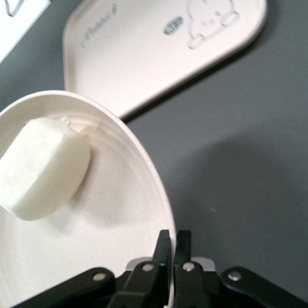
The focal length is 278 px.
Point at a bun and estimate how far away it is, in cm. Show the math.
Position in the image: (39, 170)
Endpoints: (11, 213), (71, 128)
Size in pixels = √((71 − 11)² + (213 − 128)²) = 104 px
Physical size ≈ 6.3 cm
Depth = focal length × physical size ÷ size in pixels = 278 × 6.3 ÷ 104 = 16.8 cm
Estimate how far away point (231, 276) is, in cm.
10.9
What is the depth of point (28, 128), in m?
0.18
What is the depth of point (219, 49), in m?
0.27
